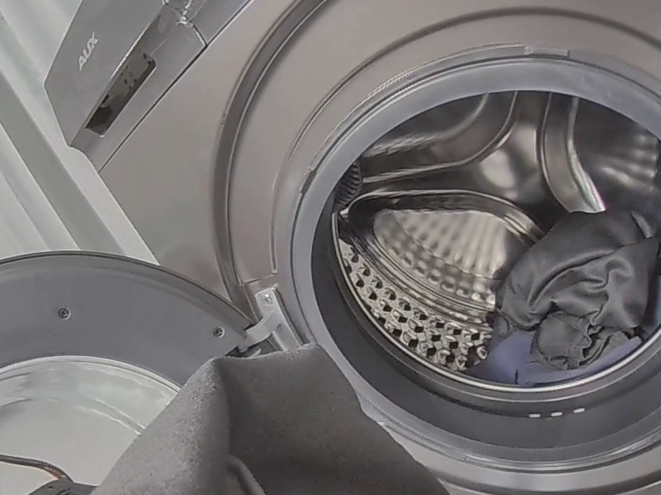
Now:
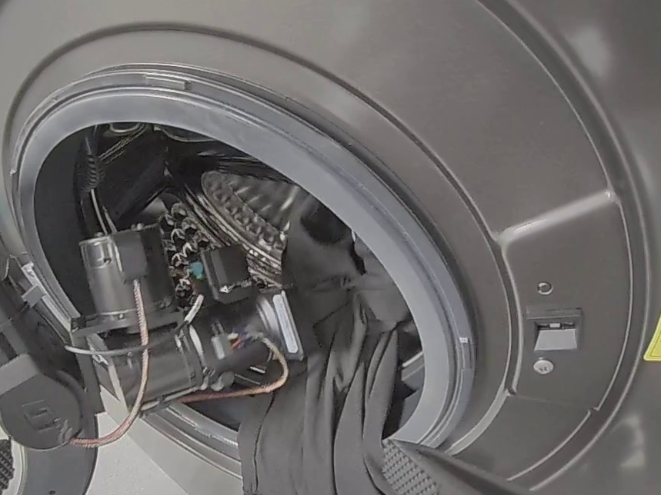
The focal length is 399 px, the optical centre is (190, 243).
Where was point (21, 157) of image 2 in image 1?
[329, 151]
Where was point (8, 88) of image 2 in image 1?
[330, 80]
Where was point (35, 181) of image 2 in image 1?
[344, 177]
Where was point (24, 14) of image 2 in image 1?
[383, 2]
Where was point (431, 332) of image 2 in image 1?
out of view
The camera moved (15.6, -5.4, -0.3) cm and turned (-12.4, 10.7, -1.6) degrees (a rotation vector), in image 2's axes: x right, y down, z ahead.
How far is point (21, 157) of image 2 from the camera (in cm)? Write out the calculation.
Match in image 1: (329, 151)
Lens distortion: too large to triangulate
Depth ≈ 24.3 cm
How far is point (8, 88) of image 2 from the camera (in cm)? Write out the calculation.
Match in image 1: (330, 80)
Lens distortion: too large to triangulate
Depth ≈ 21.7 cm
